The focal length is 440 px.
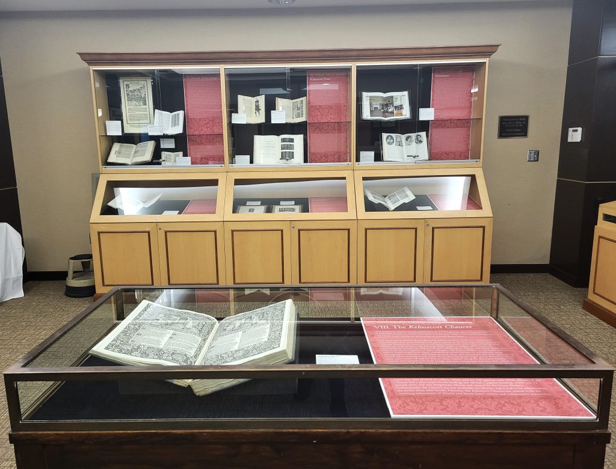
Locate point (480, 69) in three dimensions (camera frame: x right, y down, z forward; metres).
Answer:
(1.51, -1.45, 3.86)

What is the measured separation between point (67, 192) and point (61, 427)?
3979 mm

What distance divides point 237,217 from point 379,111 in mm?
1601

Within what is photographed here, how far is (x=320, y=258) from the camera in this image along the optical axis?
12.7ft

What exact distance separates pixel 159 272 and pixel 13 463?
81.0 inches

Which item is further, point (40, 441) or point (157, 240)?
point (157, 240)

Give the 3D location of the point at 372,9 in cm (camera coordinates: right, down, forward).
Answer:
(62, -217, 425)

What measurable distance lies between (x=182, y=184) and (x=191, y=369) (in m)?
3.22

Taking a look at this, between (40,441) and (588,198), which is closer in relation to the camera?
(40,441)

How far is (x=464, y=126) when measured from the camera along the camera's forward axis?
407 cm

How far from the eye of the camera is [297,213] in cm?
389

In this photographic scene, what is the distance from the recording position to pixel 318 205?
399cm

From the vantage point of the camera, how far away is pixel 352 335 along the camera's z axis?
159cm

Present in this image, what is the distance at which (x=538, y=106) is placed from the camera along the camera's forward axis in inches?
173

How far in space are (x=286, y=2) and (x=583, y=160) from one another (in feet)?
10.1

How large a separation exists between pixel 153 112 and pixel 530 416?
3.85m

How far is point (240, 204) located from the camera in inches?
158

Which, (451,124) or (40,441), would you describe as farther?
(451,124)

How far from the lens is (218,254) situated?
152 inches

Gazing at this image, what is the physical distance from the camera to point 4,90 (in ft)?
14.1

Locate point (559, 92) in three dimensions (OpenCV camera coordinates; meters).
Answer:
(2.48, -1.41, 4.36)
